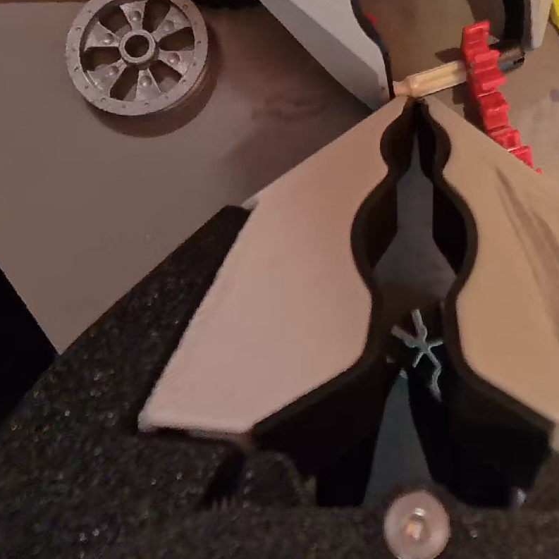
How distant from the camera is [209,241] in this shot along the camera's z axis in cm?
9.5

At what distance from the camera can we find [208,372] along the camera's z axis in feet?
0.252

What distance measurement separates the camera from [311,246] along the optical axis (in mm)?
91

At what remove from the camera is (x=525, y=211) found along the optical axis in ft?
0.290

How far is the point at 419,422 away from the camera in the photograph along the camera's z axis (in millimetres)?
149

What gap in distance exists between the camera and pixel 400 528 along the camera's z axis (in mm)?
58
